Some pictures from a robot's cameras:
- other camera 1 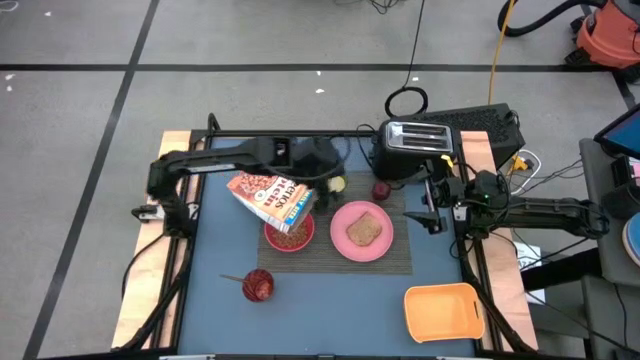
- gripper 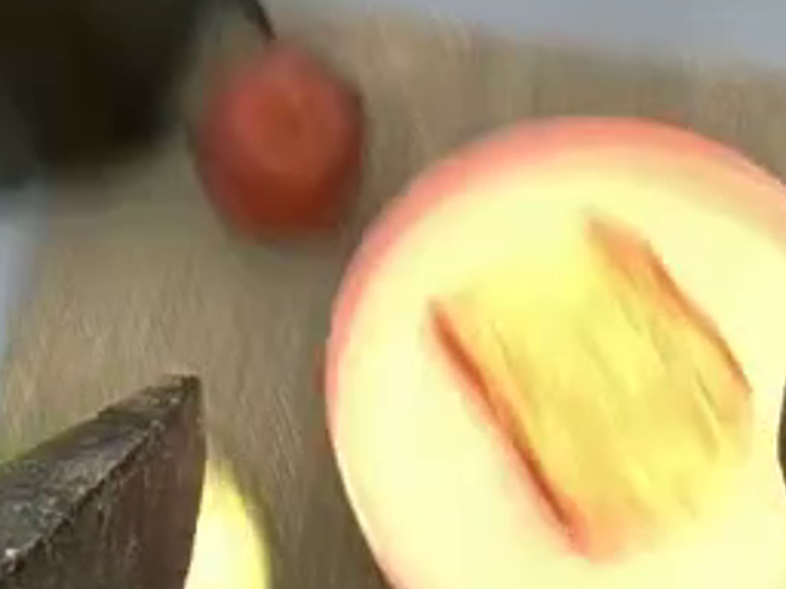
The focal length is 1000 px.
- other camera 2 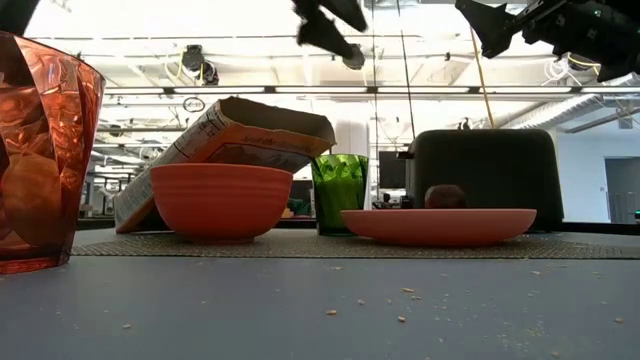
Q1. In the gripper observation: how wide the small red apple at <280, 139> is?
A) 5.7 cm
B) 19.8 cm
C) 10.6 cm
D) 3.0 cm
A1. A

